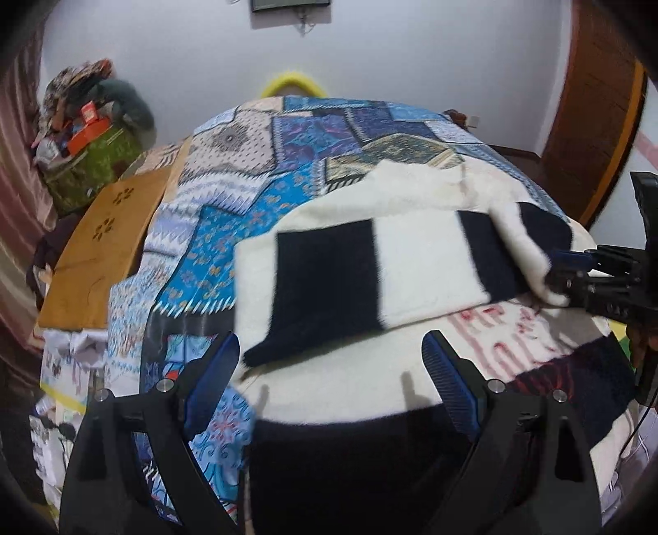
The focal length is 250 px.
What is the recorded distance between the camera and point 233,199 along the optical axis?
1.445 ft

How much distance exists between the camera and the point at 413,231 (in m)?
0.245

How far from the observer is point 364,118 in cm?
58.8

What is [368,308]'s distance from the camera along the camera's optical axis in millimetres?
184

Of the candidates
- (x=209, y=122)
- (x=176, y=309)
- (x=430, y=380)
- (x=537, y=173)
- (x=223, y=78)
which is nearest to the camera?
(x=430, y=380)

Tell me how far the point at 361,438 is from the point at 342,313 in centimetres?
9.3

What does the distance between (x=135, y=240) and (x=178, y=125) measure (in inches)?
47.44

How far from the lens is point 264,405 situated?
0.149 meters

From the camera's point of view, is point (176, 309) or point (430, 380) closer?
point (430, 380)

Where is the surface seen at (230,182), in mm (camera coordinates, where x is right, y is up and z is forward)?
(-199, 163, 454)

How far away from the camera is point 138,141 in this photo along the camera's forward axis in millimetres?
1107

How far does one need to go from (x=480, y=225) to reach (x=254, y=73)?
54.89 inches

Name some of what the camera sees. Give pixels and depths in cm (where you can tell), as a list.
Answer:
- wooden door (592, 115)
- patchwork bedspread (230, 214): 42.4 cm
- brown low table (102, 247)

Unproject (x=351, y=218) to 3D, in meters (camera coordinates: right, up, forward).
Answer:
(0.022, 0.051, 0.268)

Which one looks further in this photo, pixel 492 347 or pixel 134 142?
pixel 134 142

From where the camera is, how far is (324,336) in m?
0.176

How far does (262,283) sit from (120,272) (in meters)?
0.347

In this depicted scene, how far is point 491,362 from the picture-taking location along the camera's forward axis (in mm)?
136
